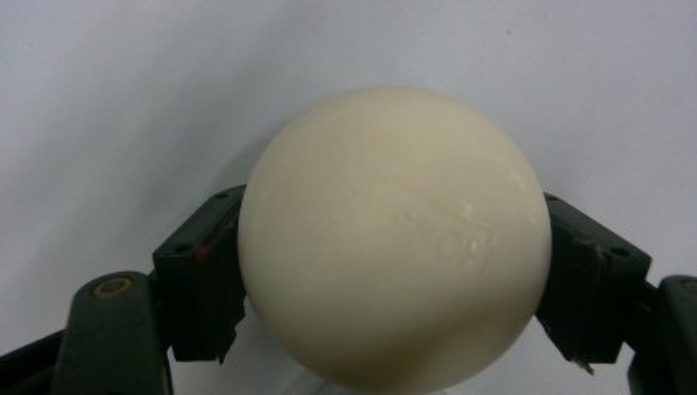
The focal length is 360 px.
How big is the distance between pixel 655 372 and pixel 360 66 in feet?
0.314

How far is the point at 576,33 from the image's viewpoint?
4.12 inches

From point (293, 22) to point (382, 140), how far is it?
0.060m

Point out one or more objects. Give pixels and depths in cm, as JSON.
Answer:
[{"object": "cream-white ball", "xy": [395, 239], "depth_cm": 6.6}]

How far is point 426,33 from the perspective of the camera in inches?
4.14

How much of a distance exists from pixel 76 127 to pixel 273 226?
0.081m

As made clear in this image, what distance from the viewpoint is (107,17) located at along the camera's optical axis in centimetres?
10.6

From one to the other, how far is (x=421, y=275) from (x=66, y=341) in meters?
0.058

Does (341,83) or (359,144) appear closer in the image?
(359,144)

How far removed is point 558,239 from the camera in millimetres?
76

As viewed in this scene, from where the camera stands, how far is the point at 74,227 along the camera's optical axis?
0.354 feet

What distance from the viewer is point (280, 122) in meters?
0.106

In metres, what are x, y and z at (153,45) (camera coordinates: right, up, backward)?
(-0.059, 0.046, -0.106)

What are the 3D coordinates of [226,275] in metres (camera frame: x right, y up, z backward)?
(-0.026, -0.016, -0.075)

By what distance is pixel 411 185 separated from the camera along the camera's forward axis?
0.066 metres

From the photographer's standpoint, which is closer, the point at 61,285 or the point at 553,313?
the point at 553,313

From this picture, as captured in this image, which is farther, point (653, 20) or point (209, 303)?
point (653, 20)

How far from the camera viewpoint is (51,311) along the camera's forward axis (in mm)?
108
